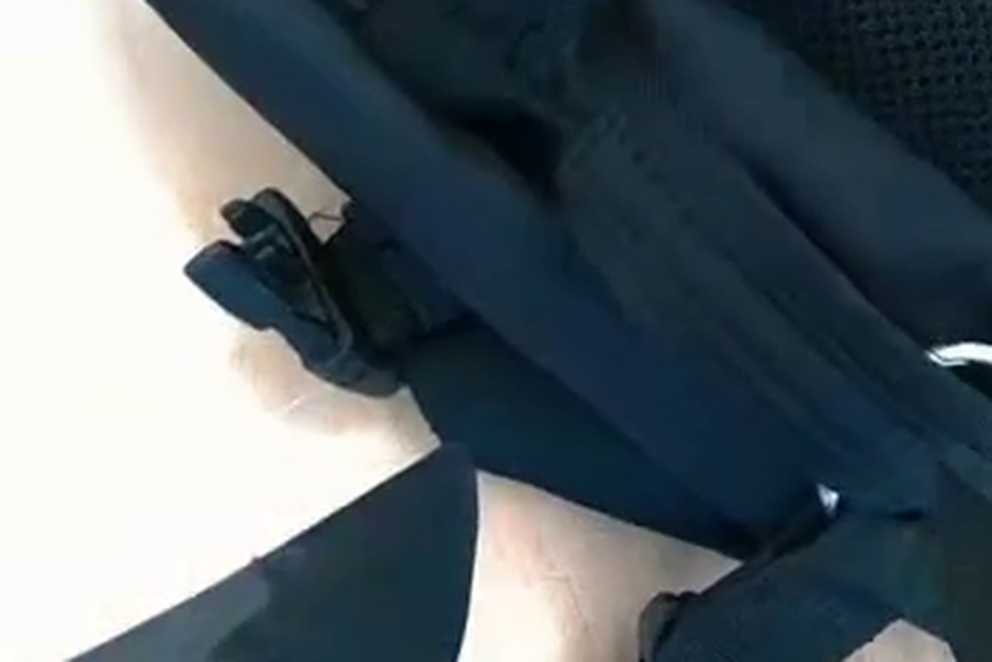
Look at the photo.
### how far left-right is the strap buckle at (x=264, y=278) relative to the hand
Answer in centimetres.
Around 6.9 centimetres to the left.

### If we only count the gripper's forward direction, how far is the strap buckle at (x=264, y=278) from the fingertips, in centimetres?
Looks like 4.8 centimetres.

